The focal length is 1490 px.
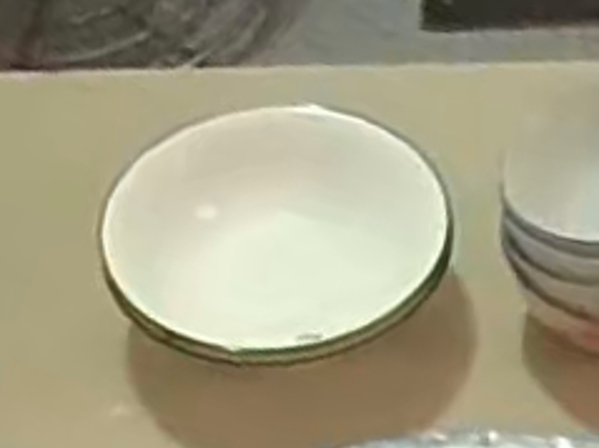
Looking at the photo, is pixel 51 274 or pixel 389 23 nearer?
pixel 51 274

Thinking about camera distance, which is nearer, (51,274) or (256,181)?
(256,181)

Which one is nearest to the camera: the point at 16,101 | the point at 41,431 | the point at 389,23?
the point at 41,431

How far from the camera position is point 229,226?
76.4cm

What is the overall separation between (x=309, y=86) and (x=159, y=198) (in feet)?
0.658

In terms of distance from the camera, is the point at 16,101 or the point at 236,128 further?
the point at 16,101

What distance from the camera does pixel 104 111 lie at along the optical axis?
0.962m

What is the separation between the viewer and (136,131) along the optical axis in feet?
3.174

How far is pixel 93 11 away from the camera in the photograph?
5.865 ft

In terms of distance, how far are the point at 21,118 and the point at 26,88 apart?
20 mm

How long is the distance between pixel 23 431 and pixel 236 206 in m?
0.178

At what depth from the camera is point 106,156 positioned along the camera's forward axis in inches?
38.09

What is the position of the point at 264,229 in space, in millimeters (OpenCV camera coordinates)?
(-18, 3, 767)

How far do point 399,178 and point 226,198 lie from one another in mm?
90

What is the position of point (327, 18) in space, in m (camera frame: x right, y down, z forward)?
(0.033, -0.243, 1.767)

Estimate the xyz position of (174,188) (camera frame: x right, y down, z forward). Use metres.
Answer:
(-0.064, -0.018, 0.763)

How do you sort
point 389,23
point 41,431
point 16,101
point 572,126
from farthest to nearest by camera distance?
point 389,23 → point 16,101 → point 41,431 → point 572,126

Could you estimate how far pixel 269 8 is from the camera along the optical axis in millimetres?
1882

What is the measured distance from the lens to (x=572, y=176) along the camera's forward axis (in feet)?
2.450

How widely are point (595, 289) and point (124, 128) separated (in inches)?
15.37

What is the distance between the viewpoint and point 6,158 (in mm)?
955

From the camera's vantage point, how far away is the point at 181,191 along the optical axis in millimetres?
764

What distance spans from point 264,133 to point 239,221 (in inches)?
2.10
